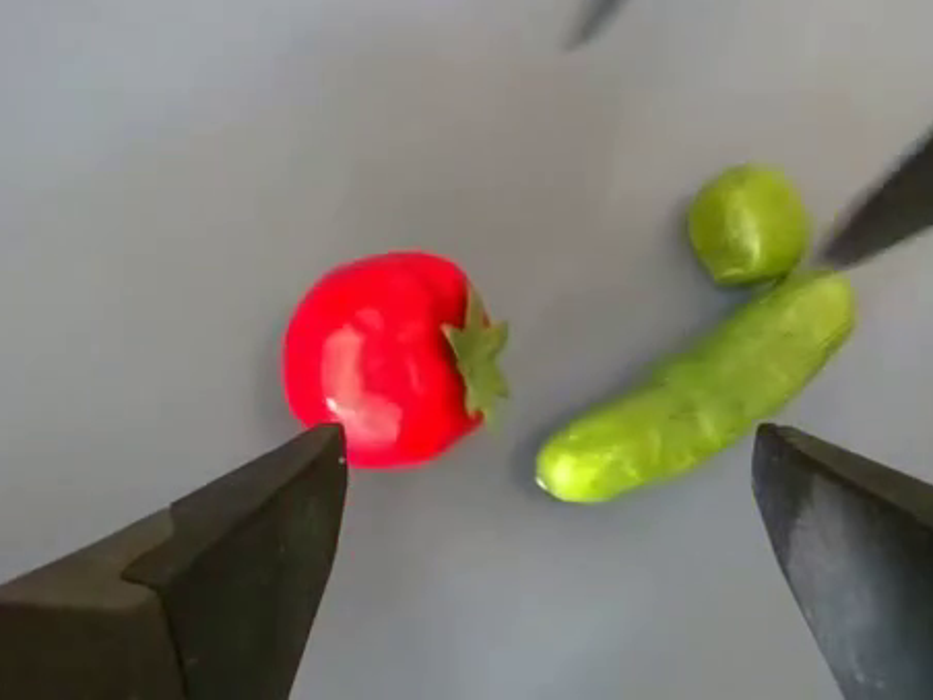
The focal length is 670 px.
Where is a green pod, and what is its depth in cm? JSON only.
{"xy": [715, 389], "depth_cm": 24.6}
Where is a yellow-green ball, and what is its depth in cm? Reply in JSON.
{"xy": [746, 211], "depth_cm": 27.8}
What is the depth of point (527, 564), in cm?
24.9
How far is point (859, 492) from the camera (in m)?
0.080
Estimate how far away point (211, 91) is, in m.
0.267
